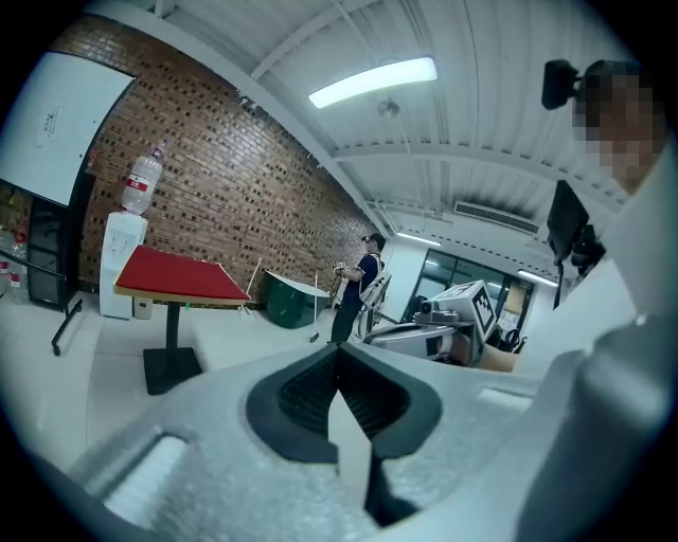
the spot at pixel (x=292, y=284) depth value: 2.56 meters
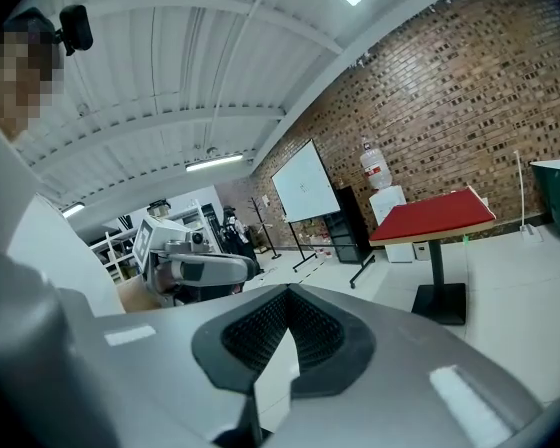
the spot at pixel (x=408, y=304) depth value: 0.93 meters
